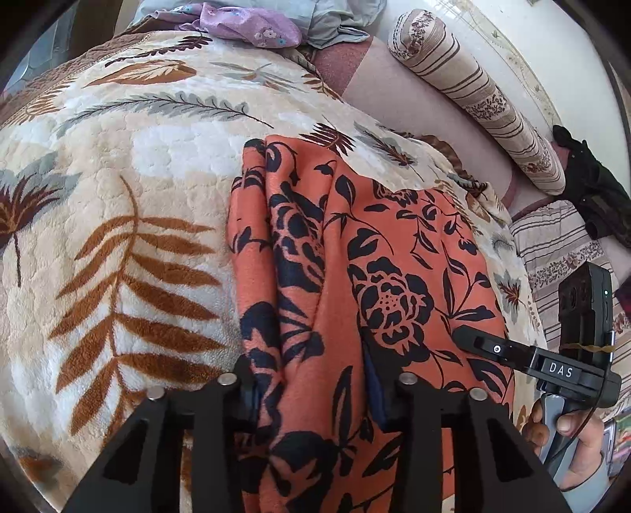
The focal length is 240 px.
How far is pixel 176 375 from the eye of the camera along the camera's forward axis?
0.09 metres

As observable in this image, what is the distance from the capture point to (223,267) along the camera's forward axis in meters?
0.13

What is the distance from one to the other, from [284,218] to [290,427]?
0.288 ft

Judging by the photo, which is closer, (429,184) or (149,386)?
(149,386)

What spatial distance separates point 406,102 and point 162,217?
0.58 metres

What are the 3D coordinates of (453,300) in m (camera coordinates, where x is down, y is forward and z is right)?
(0.023, 0.171, 0.112)

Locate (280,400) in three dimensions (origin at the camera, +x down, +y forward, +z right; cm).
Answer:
(4.3, 7.3, -1.1)

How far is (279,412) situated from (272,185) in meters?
0.11

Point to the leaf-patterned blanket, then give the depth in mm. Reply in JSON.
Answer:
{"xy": [118, 197], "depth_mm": 109}

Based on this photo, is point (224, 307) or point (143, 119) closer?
point (224, 307)

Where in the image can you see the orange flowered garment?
(355,276)

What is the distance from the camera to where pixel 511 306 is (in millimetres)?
359

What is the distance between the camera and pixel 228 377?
0.08 meters

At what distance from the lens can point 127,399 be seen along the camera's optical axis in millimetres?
70

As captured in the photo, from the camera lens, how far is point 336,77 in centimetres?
42.2

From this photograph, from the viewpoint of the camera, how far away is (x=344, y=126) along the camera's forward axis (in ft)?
1.10

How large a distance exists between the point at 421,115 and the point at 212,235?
0.59 metres

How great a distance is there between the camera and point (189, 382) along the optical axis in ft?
0.30
